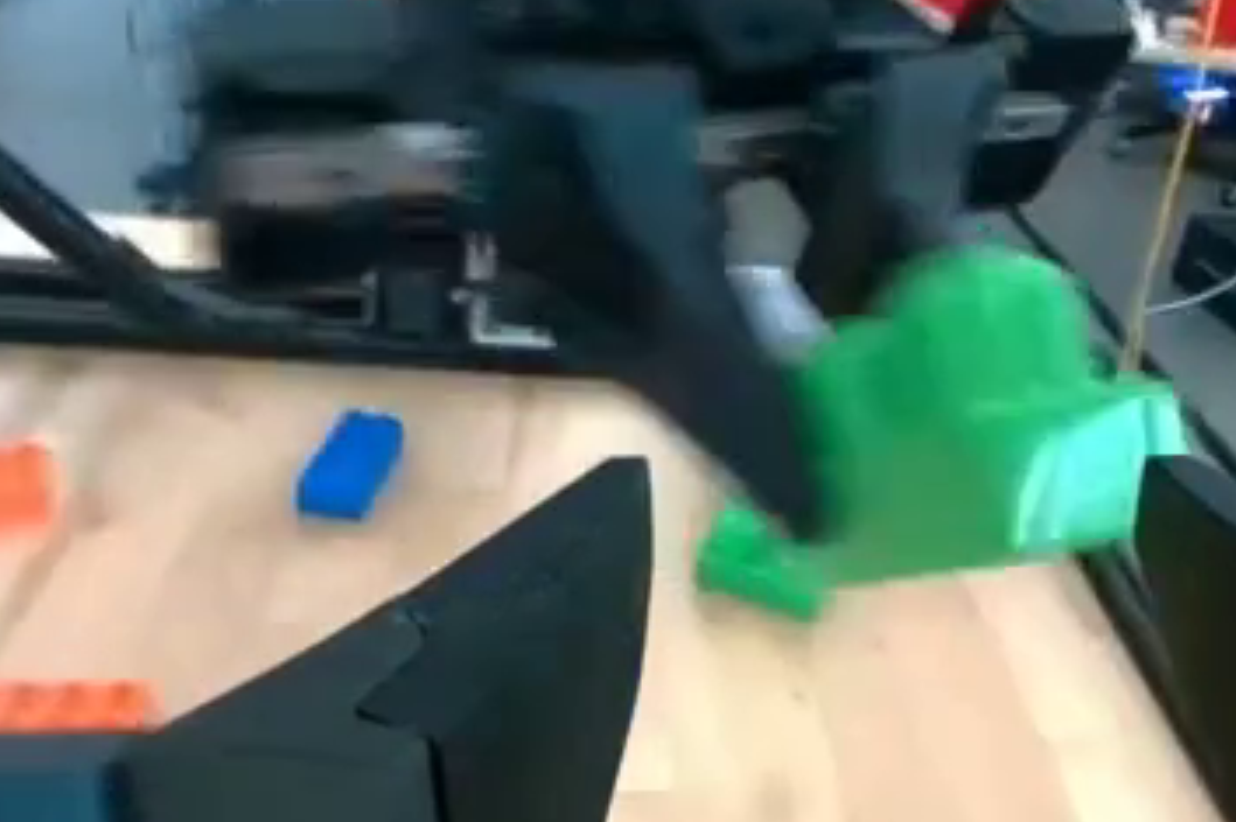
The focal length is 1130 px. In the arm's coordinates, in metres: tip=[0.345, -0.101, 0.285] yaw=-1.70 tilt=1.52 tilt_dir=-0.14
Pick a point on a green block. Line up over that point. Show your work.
Green block: at (975, 424)
Going straight down, the gripper lands: below the picture
Error right in the picture ≈ 0.015 m
Error up in the picture ≈ 0.033 m
Picture right, in the arm's axes = (cos(yaw), sin(yaw)) = (cos(-1.70), sin(-1.70)) = (-0.129, -0.992)
Picture up, in the arm's axes = (-sin(yaw), cos(yaw)) = (0.992, -0.129)
Move = error right · picture right + error up · picture up = 0.015 · (-0.129, -0.992) + 0.033 · (0.992, -0.129) = (0.031, -0.019) m
Goal = tip + move = (0.345, -0.101) + (0.031, -0.019) = (0.376, -0.120) m
Distance to move = √(0.031² + (-0.019)²) = 0.036 m
Lined up before the move (within 0.02 m)? 0.036 ≥ 0.02, so no
